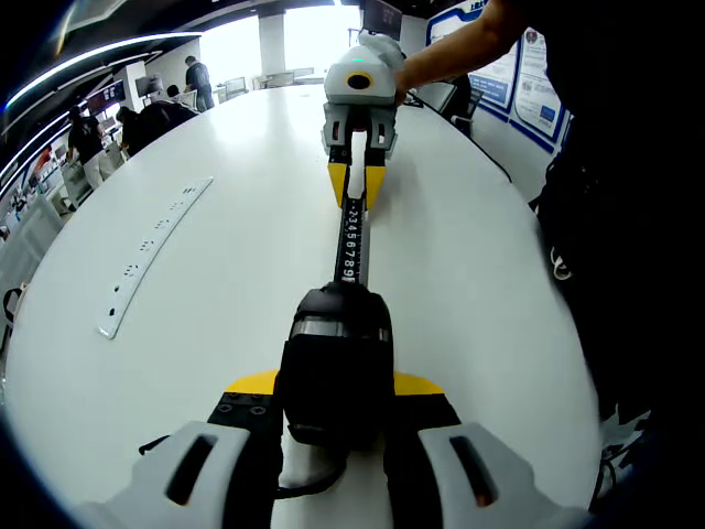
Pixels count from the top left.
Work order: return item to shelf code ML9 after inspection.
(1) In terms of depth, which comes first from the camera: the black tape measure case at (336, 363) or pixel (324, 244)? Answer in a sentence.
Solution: Of the black tape measure case at (336, 363) and pixel (324, 244), the lower depth value goes to the black tape measure case at (336, 363).
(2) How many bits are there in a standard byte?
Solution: Eight bits
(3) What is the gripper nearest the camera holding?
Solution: It is holding the black case of a tape measure.
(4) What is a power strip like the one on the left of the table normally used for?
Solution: It is used to plug several electrical devices into one outlet.
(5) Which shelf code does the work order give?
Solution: ML9
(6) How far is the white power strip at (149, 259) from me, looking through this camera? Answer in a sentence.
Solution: The white power strip at (149, 259) is at a depth of 20.8 cm.
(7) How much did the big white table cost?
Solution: The photo can't tell me what the table cost.
